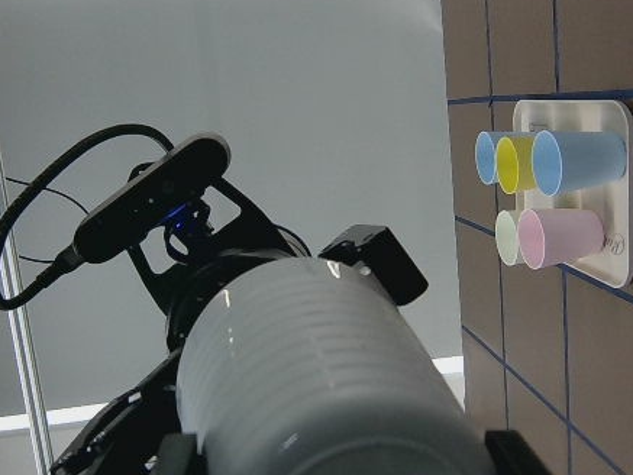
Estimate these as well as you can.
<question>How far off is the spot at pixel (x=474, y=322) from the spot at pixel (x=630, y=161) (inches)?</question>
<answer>Somewhere around 26.4 in.</answer>
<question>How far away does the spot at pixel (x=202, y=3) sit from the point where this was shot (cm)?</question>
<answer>Roughly 221.2 cm.</answer>
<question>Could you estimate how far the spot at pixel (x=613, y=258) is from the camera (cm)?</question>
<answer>It's 82.8 cm away.</answer>
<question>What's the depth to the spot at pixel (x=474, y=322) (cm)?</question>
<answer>It's roughly 138.2 cm from the lens.</answer>
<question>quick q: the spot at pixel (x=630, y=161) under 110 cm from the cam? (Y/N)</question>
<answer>Y</answer>
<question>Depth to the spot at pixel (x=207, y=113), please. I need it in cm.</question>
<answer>About 229.5 cm.</answer>
